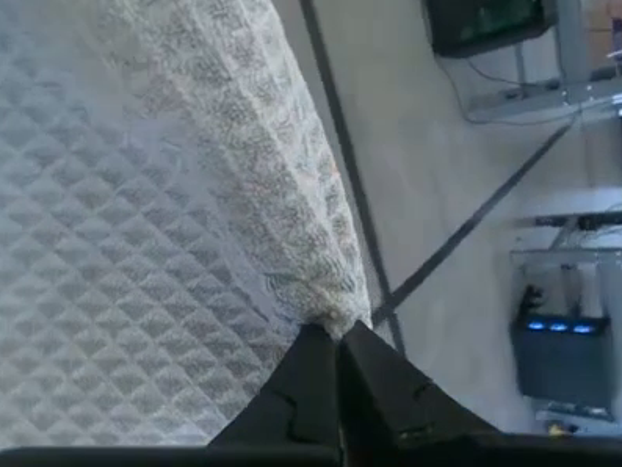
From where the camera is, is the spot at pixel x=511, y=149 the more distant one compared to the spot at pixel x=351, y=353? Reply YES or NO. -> YES
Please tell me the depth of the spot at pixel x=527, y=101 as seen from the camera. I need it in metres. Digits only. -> 2.68
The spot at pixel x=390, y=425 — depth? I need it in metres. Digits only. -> 0.06
